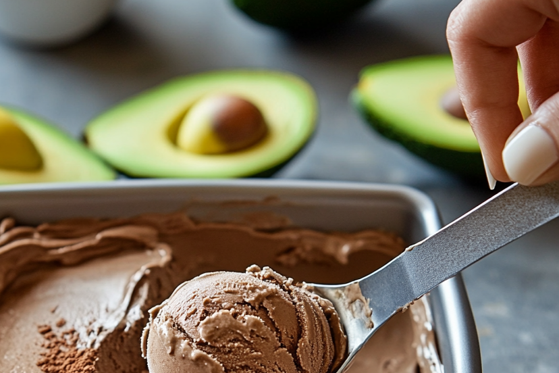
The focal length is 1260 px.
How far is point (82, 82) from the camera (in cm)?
53.6
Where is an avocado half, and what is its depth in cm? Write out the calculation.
Pixel: (167, 107)
Endpoints: (86, 141), (316, 112)
Apparent span = √((316 - 86)² + (141 - 112)²) = 232 px
Real span ≈ 8.6 cm
Distance from the camera = focal length · real span / apparent span = 1260 · 8.6 / 232 = 46.7 cm
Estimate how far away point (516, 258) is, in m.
0.461
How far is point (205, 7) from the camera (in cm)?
58.9
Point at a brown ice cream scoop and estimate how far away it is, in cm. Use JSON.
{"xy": [237, 353], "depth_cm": 34.1}
